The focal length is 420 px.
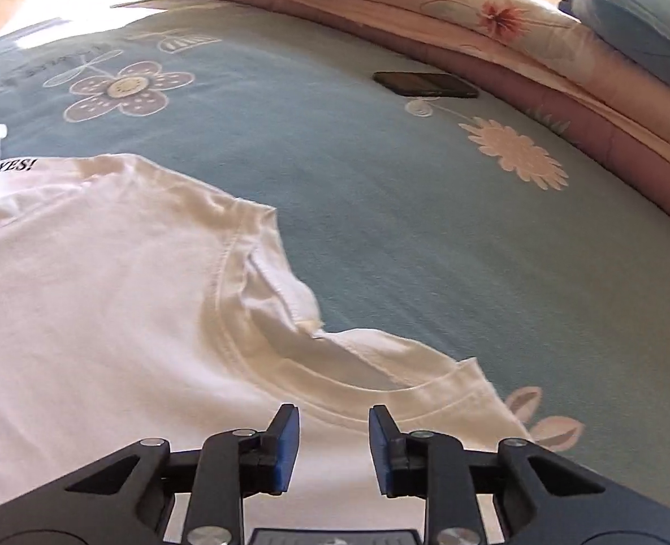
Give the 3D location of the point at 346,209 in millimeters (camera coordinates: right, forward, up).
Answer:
(9, 316, 48)

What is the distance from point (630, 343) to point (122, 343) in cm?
35.8

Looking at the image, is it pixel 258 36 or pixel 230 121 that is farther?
pixel 258 36

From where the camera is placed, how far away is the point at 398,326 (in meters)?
0.25

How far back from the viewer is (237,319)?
229mm

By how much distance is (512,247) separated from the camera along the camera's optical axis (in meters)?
0.33

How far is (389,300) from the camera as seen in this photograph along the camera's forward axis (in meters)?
0.26

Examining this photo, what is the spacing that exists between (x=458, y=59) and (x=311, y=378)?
641mm

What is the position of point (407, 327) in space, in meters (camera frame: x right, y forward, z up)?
(0.043, 0.247, -0.033)

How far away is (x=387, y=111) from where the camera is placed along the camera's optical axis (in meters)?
0.47

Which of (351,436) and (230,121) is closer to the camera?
(351,436)

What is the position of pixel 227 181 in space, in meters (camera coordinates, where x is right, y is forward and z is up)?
(-0.082, 0.312, 0.070)

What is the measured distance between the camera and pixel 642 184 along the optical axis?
0.52m

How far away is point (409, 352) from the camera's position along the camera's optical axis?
23.1 cm

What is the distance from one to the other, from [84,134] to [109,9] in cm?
78.0

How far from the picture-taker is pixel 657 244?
0.42m

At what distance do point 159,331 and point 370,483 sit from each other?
5.31 inches

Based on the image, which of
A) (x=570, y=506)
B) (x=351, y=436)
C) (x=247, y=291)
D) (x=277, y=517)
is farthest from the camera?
(x=247, y=291)

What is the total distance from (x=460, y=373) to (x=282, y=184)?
0.19 metres

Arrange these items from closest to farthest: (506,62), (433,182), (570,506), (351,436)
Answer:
1. (570,506)
2. (351,436)
3. (433,182)
4. (506,62)

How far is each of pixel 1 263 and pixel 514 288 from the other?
36.1cm

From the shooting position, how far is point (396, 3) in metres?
0.65

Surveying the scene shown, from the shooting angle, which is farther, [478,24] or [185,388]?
[478,24]
